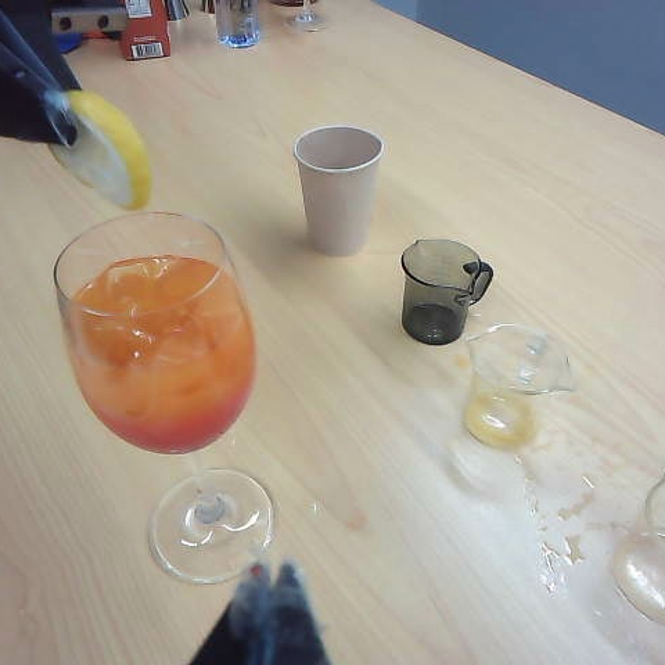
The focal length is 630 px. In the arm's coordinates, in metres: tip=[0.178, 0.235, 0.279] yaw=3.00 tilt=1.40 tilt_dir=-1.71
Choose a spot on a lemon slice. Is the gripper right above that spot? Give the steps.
Lemon slice: at (105, 155)
Where the gripper would land: below the picture
Error right in the picture ≈ -0.075 m
Error up in the picture ≈ 0.157 m
Picture right, in the arm's axes = (cos(yaw), sin(yaw)) = (cos(3.00), sin(3.00)) = (-0.990, 0.141)
Picture up, in the arm's axes = (-sin(yaw), cos(yaw)) = (-0.141, -0.990)
Move = error right × picture right + error up × picture up = -0.075 × (-0.990, 0.141) + 0.157 × (-0.141, -0.990) = (0.052, -0.166) m
Target = tip + move = (0.178, 0.235) + (0.052, -0.166) = (0.230, 0.069) m
Length of the move = √(0.052² + (-0.166)²) = 0.174 m
Lined up (within 0.02 m)? 0.174 ≥ 0.02, so no
